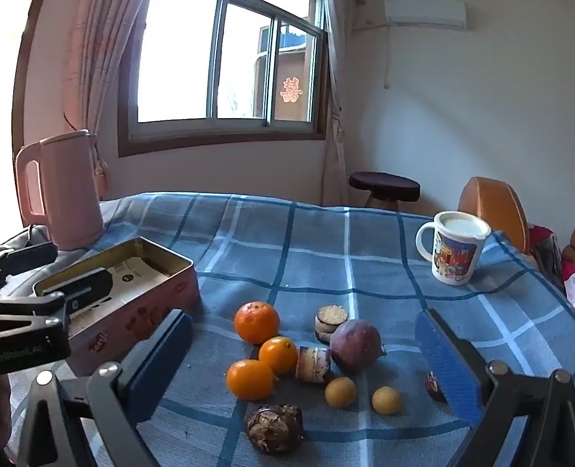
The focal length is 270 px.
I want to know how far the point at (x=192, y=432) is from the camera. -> Around 0.160 meters.
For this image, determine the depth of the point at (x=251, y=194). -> 1.916 meters or so.
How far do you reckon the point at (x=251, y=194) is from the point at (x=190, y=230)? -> I'd say 1.455 meters.
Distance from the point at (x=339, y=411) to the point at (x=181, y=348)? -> 0.163 meters or so.
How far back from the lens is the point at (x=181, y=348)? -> It's about 0.096 meters away.
